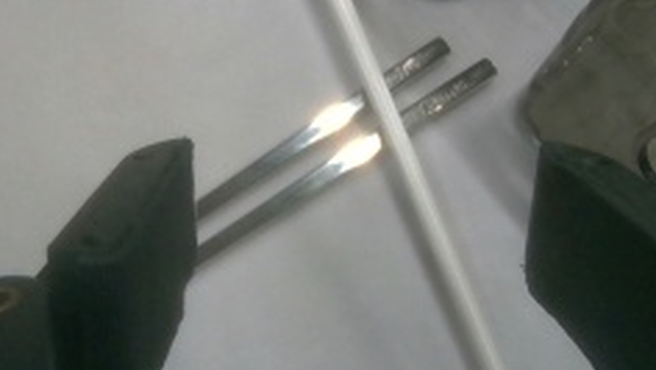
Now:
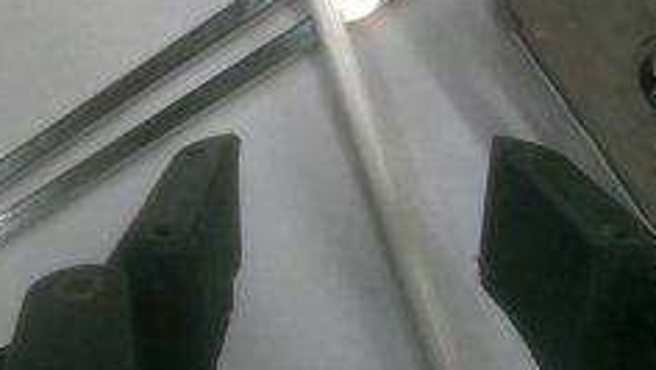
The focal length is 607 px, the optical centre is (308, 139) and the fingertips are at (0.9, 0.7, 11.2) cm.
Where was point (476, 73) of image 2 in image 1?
[507, 170]
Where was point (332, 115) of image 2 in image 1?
[397, 206]
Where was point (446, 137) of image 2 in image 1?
[488, 221]
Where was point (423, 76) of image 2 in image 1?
[467, 174]
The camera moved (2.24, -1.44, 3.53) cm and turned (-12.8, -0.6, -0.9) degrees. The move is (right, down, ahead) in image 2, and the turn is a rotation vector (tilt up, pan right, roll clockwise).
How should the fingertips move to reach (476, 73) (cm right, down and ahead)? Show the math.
Same point in image 1: (507, 170)
Lens distortion: small
Without the rotation = (507, 170) rotated by (12.8, 0.6, 0.9) degrees = (517, 36)
Disparity in x = 517 - 476 = 41 px
Pixels from centre = 517 - 308 = 209 px
Depth = (focal length * move right - pixels from centre * move ahead) / disparity = (607 * 2.24 - 209 * 3.53) / 41 = (1359.68 - 737.77) / 41 = 621.91 / 41 = 15.2 cm
Right of the camera = (x - centre x) * depth / focal length = (476 - 308) * 15.2 / 607 = 4.2 cm
Down from the camera = (y - centre y) * depth / focal length = (73 - 139) * 15.2 / 607 = -1.7 cm
Offset = (right, down, depth) - fingertips = (4.2, -1.7, 15.2) - (0.9, 0.7, 11.2) = (3.3, -2.4, 4.0) cm
Would the fingertips close on that exact spot? no
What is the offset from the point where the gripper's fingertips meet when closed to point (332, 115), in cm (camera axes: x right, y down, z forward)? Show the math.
Same point in image 1: (397, 206)
Lens distortion: small
Without the rotation = (397, 206) rotated by (12.8, 0.6, 0.9) degrees = (404, 71)
Disparity in x = 404 - 332 = 72 px
Pixels from centre = 404 - 308 = 96 px
Depth = (focal length * move right - pixels from centre * move ahead) / disparity = (607 * 2.24 - 96 * 3.53) / 72 = (1359.68 - 338.88) / 72 = 1020.8 / 72 = 14.2 cm
Right of the camera = (x - centre x) * depth / focal length = (332 - 308) * 14.2 / 607 = 0.6 cm
Down from the camera = (y - centre y) * depth / focal length = (115 - 139) * 14.2 / 607 = -0.6 cm
Offset = (right, down, depth) - fingertips = (0.6, -0.6, 14.2) - (0.9, 0.7, 11.2) = (-0.3, -1.3, 3.0) cm
Would the fingertips close on that exact spot? no
